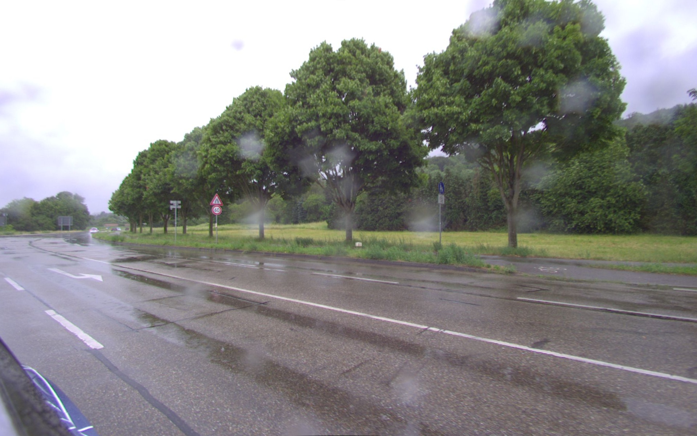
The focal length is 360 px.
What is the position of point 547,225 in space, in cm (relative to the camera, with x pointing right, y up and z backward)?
(2290, -93, -4048)

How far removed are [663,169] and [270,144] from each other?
38.1 metres

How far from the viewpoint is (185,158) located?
34899mm

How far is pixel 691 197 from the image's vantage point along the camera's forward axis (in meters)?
32.4

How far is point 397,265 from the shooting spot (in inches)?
510

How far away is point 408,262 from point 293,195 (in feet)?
59.3

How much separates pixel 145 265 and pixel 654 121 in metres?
46.6

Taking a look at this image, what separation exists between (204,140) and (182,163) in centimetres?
729

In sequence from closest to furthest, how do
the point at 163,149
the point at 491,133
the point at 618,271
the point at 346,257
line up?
1. the point at 618,271
2. the point at 491,133
3. the point at 346,257
4. the point at 163,149

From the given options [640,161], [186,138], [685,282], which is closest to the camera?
[685,282]

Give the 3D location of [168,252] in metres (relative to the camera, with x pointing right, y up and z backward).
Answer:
(-12.74, -2.52, -26.43)

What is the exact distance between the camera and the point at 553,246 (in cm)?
2591

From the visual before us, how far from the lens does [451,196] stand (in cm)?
5018

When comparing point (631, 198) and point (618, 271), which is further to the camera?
point (631, 198)

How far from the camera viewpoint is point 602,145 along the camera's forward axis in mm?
14320

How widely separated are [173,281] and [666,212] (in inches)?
1631

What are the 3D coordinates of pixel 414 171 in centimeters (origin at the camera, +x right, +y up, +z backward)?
(404, 248, -2046)

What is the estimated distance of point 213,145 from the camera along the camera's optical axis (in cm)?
2632

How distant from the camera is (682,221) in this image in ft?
105

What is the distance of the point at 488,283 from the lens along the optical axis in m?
11.3

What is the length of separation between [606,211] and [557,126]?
2725cm

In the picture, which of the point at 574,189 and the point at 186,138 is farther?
the point at 574,189

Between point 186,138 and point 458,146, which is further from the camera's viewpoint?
point 186,138
